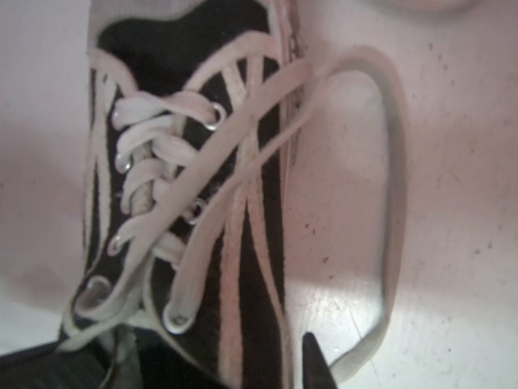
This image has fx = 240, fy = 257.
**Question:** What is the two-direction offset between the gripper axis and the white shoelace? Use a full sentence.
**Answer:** The lateral and vertical move bringing the gripper in line with the white shoelace is 47 millimeters to the left and 44 millimeters up.

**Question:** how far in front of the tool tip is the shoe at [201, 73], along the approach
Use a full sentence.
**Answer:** Along the tool axis, the shoe at [201, 73] sits beyond the tool tip by 32 millimeters.

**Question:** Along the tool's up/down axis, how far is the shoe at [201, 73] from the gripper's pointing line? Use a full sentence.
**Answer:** The TCP, moving up or down in the tool frame to center on the shoe at [201, 73], needs to go 89 millimeters up.

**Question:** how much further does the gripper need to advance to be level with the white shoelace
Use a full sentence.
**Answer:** The axial distance from the jaws to the white shoelace is 6 millimeters.

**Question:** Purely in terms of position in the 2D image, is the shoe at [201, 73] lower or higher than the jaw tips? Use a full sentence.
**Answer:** In the 2D image, the shoe at [201, 73] appears higher than the jaw tips.

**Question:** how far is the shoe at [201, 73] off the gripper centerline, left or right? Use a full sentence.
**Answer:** Relative to the jaws, the side-to-side position of the shoe at [201, 73] is 31 millimeters to the left.

